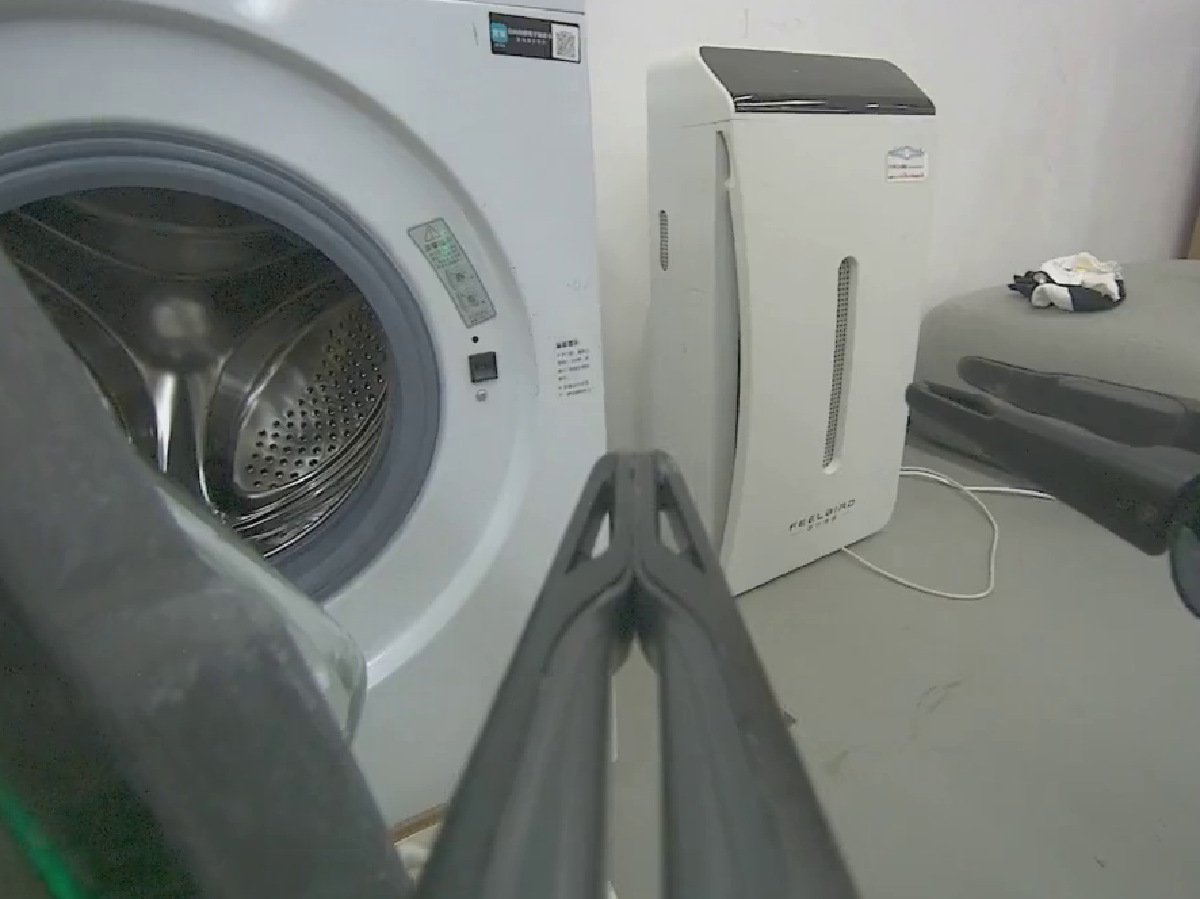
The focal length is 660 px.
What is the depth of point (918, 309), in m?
0.993
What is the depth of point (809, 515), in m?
1.023
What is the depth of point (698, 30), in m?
1.064
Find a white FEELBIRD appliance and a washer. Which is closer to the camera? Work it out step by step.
White FEELBIRD appliance: at (790, 132), depth ≈ 78.7 cm
Washer: at (175, 111), depth ≈ 36.4 cm
Depths: 36.4 < 78.7
Answer: washer
